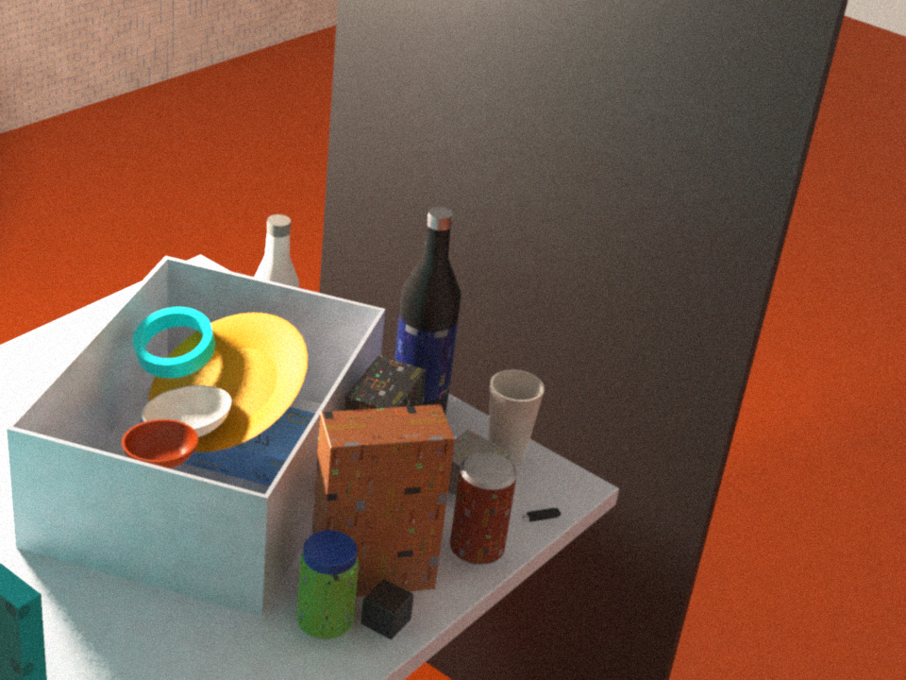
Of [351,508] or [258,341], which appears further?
[258,341]

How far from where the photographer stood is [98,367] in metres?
1.762

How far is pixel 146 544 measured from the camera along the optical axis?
5.263ft

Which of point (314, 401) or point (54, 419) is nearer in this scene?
point (54, 419)

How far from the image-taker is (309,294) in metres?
1.862

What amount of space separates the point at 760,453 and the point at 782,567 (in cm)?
39.2

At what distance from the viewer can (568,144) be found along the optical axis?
2.082 meters

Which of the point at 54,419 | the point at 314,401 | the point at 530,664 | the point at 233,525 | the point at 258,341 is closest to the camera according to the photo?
the point at 233,525

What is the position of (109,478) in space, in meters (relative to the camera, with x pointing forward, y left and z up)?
(1.568, 0.369, -0.148)

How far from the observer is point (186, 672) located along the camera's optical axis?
1.535 metres

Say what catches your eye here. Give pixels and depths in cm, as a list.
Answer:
- jar (327, 585): 154.4 cm

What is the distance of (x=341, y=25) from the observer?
2.276 m

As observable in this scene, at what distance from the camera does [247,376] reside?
1769 mm

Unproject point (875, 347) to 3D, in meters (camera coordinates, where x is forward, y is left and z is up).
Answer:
(3.877, -1.119, -0.019)

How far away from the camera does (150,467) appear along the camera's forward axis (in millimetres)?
1543

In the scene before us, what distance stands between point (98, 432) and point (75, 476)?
232 millimetres

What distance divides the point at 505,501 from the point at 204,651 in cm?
37.4

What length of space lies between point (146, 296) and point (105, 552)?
0.370m
